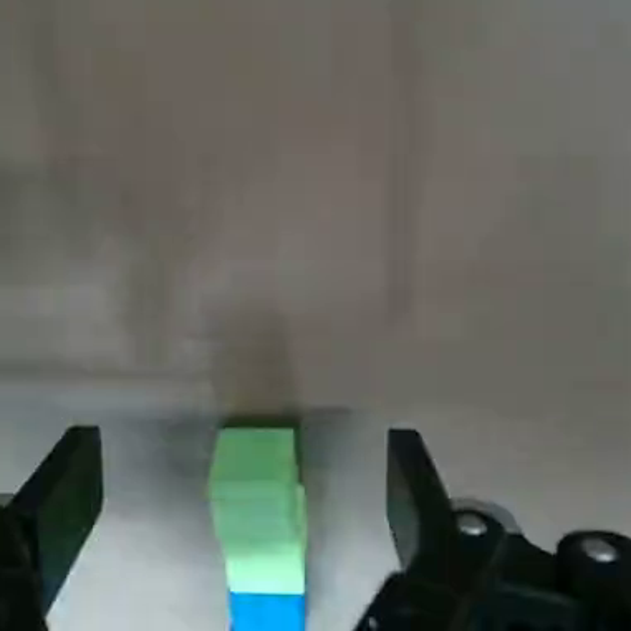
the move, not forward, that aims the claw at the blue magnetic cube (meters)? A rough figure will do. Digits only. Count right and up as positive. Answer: (0.01, -0.05)
